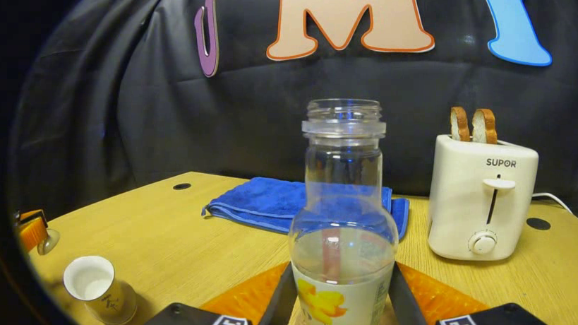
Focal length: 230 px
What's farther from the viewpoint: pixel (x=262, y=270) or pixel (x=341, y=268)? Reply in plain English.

Pixel (x=262, y=270) lies farther out.

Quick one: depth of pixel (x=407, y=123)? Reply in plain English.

Approximately 14.4 inches.

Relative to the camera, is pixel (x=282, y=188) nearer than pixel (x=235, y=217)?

no

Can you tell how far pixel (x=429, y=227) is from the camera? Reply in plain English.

I'd estimate 9.3 inches.

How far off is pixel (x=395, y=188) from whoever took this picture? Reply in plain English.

16.5 inches, roughly.

